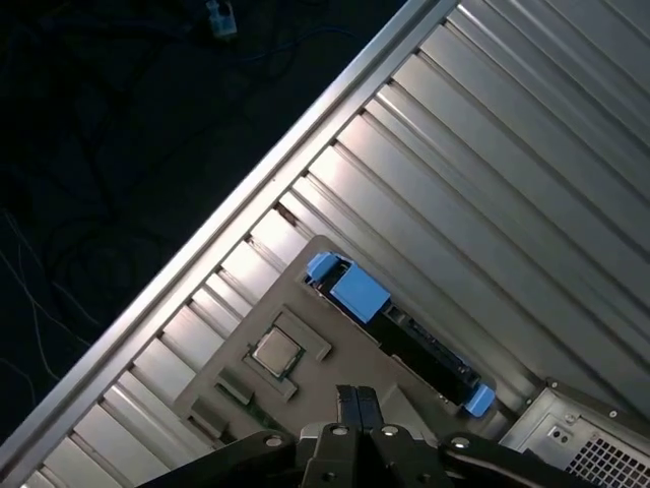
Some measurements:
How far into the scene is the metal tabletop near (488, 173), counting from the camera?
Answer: About 380mm
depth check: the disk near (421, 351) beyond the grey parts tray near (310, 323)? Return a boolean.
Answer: False
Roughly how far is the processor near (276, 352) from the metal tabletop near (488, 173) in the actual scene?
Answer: About 257mm
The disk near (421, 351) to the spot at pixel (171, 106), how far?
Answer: About 1198mm
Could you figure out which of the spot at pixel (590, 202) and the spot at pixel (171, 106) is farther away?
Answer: The spot at pixel (171, 106)
